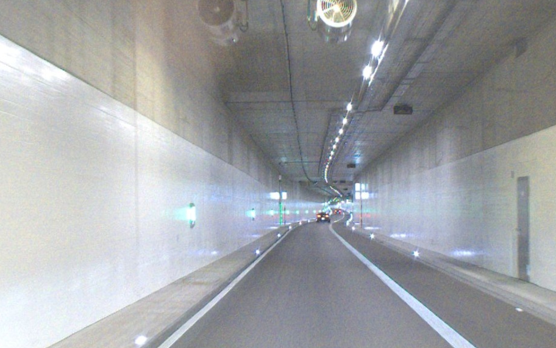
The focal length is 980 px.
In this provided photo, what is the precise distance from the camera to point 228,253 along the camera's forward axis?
33.5m

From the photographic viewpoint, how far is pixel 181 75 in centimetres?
2235

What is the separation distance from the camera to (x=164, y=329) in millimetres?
12944

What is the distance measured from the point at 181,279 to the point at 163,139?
11.4ft

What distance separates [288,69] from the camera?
29.9 m

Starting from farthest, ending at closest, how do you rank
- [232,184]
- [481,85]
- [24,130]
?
[232,184] → [481,85] → [24,130]

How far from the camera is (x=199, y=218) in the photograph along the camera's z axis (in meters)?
25.4

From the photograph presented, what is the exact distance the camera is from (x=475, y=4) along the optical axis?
662 inches

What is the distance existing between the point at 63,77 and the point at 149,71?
6.32 m

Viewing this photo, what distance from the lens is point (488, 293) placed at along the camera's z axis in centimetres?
1853

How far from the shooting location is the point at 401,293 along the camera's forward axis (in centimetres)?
1893

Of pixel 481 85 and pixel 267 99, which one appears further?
pixel 267 99

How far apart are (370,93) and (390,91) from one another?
993 mm

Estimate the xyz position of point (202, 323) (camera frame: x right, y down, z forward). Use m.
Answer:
(-1.06, 2.01, 13.92)

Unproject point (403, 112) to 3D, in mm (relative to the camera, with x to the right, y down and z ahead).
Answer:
(4345, -2036, 33935)

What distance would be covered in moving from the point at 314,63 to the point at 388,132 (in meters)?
17.3

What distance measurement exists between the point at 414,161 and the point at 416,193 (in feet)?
4.80

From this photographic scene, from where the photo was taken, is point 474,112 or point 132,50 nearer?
point 132,50

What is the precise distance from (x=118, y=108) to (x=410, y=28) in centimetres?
646

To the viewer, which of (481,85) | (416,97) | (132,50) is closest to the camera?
(132,50)

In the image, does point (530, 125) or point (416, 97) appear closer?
point (530, 125)

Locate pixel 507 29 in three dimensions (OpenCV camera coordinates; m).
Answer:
(4.64, -2.79, 19.76)

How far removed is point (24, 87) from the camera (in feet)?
33.2
